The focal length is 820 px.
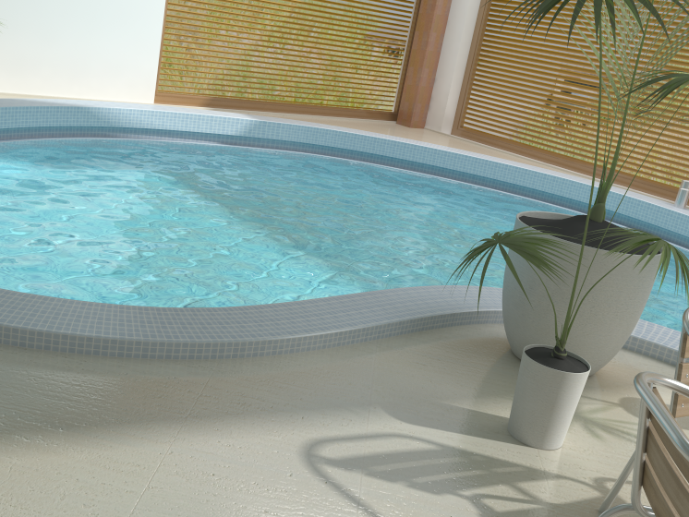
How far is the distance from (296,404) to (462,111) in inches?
373

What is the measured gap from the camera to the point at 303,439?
2791 mm

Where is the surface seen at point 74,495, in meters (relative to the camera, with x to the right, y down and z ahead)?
(-0.75, 0.66, 2.25)

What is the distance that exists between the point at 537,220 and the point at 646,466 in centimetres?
202

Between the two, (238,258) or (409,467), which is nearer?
(409,467)

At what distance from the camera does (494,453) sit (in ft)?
9.73

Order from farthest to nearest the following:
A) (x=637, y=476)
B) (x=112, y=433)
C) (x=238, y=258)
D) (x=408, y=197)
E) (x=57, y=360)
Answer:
(x=408, y=197) → (x=238, y=258) → (x=57, y=360) → (x=112, y=433) → (x=637, y=476)

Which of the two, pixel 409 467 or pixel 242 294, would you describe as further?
pixel 242 294

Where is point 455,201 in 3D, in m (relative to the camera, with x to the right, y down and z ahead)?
(1.16, -0.59, 8.65)

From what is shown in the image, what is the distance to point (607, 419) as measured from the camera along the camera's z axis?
135 inches

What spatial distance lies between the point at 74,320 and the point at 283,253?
8.72 ft

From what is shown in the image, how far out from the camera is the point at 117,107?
845 centimetres

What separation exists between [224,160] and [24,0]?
2604 millimetres

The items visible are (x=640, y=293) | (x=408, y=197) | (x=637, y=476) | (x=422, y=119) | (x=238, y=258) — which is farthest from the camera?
(x=422, y=119)

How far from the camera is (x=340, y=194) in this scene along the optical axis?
7.96m

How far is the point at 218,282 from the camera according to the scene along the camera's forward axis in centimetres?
491

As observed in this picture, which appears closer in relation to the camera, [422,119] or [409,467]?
[409,467]

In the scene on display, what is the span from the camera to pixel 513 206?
899cm

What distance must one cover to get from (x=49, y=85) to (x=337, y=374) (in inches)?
261

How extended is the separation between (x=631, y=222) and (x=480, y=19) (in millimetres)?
4090

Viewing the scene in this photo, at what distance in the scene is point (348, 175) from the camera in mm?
8955

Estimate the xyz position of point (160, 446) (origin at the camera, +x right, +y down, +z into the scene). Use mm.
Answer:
(-586, 598, 2574)

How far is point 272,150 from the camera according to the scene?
9.63 meters
